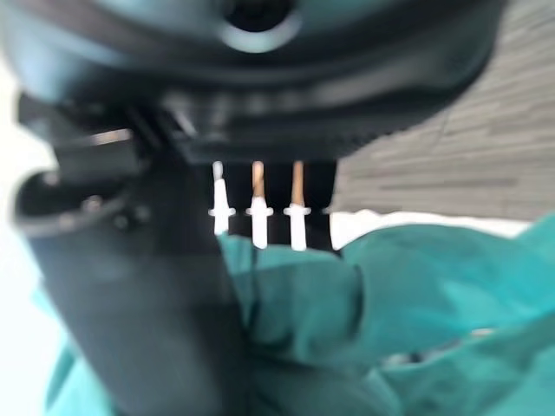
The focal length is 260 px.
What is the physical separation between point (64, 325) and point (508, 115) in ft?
4.053

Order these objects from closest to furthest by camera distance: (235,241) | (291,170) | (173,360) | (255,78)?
(255,78)
(173,360)
(235,241)
(291,170)

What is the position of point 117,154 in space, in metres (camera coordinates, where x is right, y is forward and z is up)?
(-0.038, 0.063, 0.015)

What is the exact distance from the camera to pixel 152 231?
6.6 centimetres

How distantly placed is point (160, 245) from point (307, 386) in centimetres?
7.0

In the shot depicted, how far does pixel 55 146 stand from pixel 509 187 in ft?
3.492

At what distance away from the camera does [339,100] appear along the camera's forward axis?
0.060 meters

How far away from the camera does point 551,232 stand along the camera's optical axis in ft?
0.371

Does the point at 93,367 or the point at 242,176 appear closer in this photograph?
the point at 93,367

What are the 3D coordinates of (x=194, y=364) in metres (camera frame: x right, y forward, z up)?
(-0.024, 0.078, -0.043)

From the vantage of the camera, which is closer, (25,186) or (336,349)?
(25,186)

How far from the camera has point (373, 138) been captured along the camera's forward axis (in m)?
0.077

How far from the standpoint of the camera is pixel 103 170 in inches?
2.51

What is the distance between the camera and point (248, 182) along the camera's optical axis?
0.432 feet

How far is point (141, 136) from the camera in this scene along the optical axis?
0.211ft

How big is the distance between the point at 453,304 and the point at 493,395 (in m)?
0.047

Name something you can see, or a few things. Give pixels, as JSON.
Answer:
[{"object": "teal cloth", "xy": [434, 295]}]

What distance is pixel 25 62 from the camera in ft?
0.164
